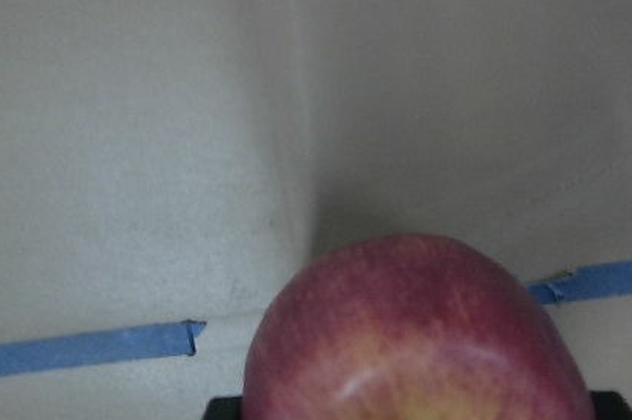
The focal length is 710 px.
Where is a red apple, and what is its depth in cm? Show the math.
Location: (418, 396)
Edges: (244, 383), (585, 383)
Span in the image = 585 − 244 = 341 px
True span ≈ 6.7 cm
Depth = focal length × true span / span in the image = 710 × 6.7 / 341 = 14.0 cm
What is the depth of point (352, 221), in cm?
18.8
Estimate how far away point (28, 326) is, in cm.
19.8
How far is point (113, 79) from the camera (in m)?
0.18
